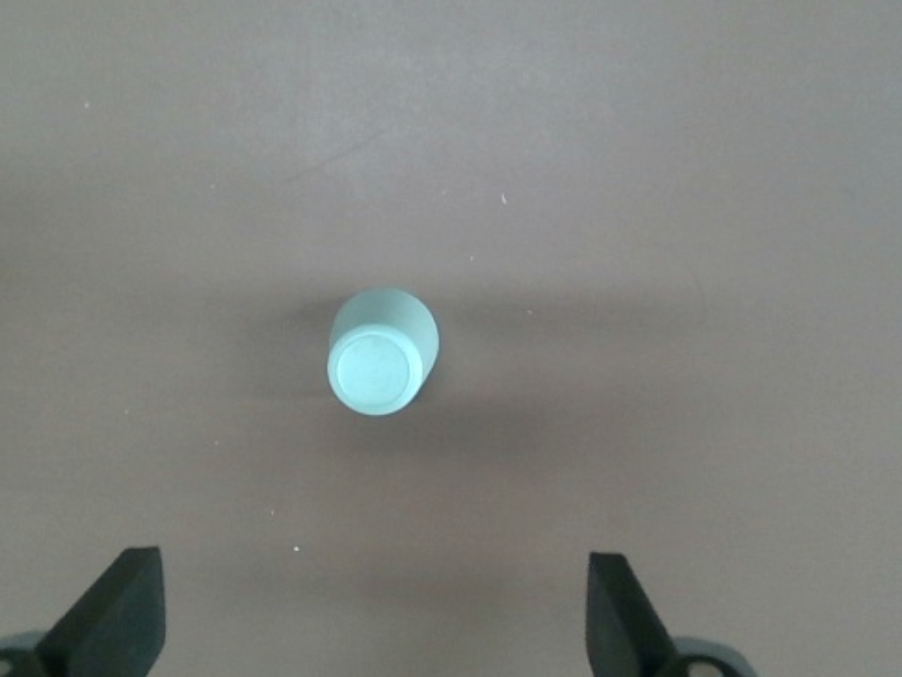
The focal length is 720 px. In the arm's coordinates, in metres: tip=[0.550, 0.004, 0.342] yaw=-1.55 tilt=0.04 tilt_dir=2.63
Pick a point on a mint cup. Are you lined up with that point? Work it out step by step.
Mint cup: pixel (382, 356)
Going straight down, the gripper lands at: (416, 341)
Offset right in the image ~ -0.020 m
Offset up in the image ~ -0.007 m
Image right, in the arm's axes = (cos(yaw), sin(yaw)) = (cos(-1.55), sin(-1.55)) = (0.021, -1.000)
Image up, in the arm's axes = (-sin(yaw), cos(yaw)) = (1.000, 0.021)
Move = offset right * image right + offset up * image up = -0.020 * (0.021, -1.000) + (-0.007) * (1.000, 0.021) = (-0.007, 0.020) m
Target = tip + move = (0.550, 0.004) + (-0.007, 0.020) = (0.543, 0.024) m
Distance to move = sqrt((-0.007)**2 + 0.020**2) = 0.021 m
Lined up (within 0.02 m)? 0.021 >= 0.02, so no
